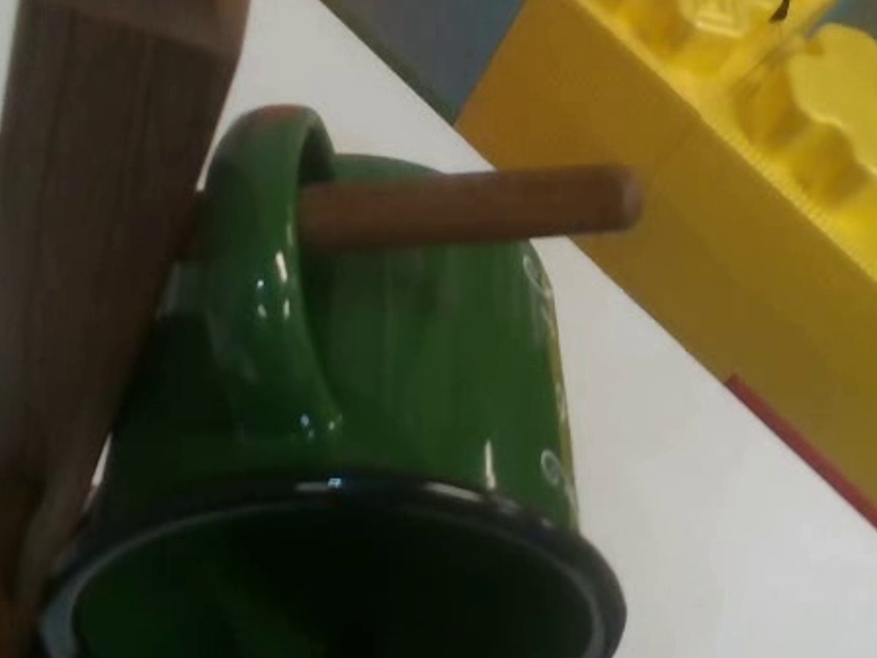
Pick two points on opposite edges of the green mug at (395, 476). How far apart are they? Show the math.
True size ≈ 7.4 cm
Edges: (133, 380), (592, 549)
Apparent size = √((592 - 133)² + (549 - 380)²) = 489 px
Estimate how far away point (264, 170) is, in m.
0.161
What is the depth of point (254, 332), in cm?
15.3
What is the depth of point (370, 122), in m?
0.538
